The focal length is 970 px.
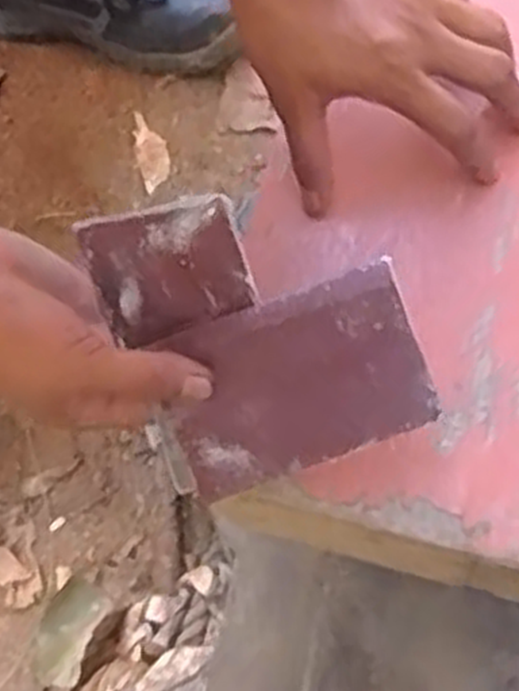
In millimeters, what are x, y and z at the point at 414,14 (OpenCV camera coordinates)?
(76, -163, 476)

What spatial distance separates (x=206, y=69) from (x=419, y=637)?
58.2cm

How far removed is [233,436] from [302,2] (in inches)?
8.19

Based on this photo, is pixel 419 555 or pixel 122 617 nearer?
pixel 419 555

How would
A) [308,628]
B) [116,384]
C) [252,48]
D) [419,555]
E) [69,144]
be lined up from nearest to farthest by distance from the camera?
1. [116,384]
2. [252,48]
3. [419,555]
4. [308,628]
5. [69,144]

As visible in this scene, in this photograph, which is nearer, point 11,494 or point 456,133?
point 456,133

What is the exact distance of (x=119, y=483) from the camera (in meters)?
0.810

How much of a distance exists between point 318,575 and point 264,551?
8.6 centimetres

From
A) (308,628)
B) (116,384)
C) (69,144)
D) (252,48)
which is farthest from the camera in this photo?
(69,144)

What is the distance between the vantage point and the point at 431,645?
0.621 metres

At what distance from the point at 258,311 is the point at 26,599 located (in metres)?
0.446

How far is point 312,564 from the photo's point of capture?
0.622 m

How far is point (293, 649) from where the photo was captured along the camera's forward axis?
2.013 ft

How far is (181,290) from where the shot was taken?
1.456ft

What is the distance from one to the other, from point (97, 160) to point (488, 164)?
511 millimetres

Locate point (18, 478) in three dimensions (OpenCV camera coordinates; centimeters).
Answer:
(-20.4, 11.1, 81.8)

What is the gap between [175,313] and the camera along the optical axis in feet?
1.482

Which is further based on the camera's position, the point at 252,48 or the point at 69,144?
the point at 69,144

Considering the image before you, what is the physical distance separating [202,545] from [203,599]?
0.050 meters

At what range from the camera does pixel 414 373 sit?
0.424 meters

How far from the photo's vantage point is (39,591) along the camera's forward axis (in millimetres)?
781

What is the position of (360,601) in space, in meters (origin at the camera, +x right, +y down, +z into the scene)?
(0.062, 0.158, 0.610)

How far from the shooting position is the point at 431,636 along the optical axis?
2.039ft
